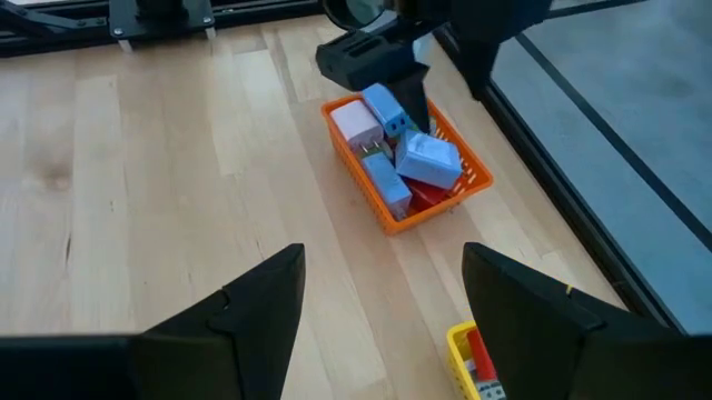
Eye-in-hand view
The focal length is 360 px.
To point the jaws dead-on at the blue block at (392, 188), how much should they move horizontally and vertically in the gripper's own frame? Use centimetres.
right 2.4 centimetres / down 5.4 centimetres
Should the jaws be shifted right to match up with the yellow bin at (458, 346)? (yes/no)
yes
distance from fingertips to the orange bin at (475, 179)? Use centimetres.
26.6 centimetres
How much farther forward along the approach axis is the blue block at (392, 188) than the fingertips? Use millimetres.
221 millimetres
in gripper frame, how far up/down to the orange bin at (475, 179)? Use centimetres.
down 5.0 centimetres
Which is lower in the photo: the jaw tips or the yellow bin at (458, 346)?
the yellow bin at (458, 346)
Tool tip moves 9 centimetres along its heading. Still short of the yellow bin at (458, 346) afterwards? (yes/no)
yes
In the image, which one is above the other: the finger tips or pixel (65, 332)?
the finger tips
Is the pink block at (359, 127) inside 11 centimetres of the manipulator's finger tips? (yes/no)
no
